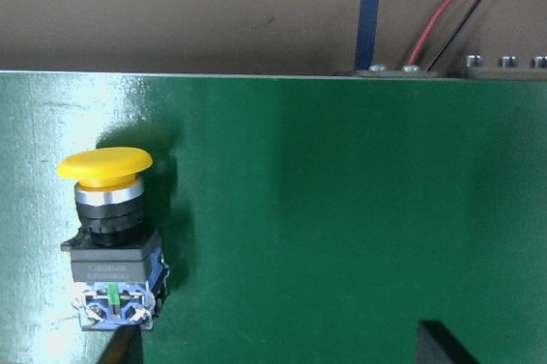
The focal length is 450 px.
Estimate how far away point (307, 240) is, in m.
0.211
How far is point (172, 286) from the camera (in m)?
0.222
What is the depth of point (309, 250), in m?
0.212
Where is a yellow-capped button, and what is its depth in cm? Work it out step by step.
Location: (111, 166)
Edges: (57, 171), (151, 165)
Span in the image = √((151 - 57)² + (171 - 165)²) = 94 px
Real span ≈ 3.9 cm
Depth = focal length · real span / span in the image = 450 · 3.9 / 94 = 18.7 cm
